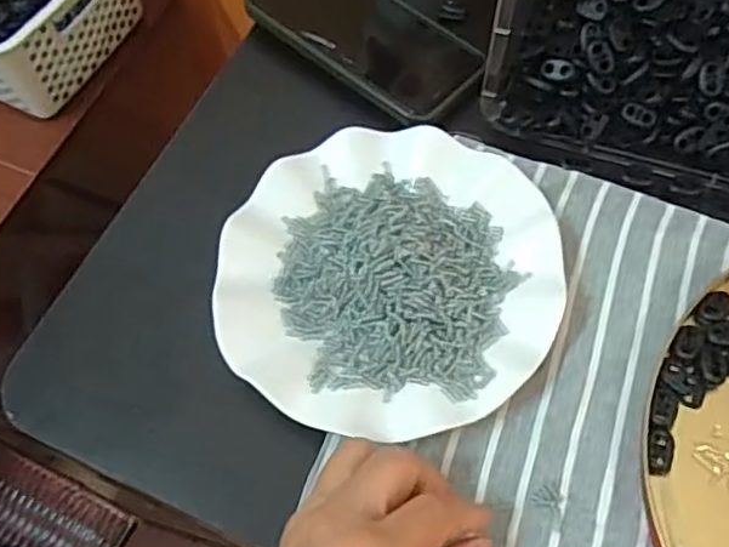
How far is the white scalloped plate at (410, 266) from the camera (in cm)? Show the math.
Opposite edges: (213, 283), (566, 283)
Actual span ≈ 19.5 cm
Span in the image = 566 − 213 = 353 px
Focal length ≈ 700 px
Distance = focal length × actual span / span in the image = 700 × 19.5 / 353 = 38.7 cm
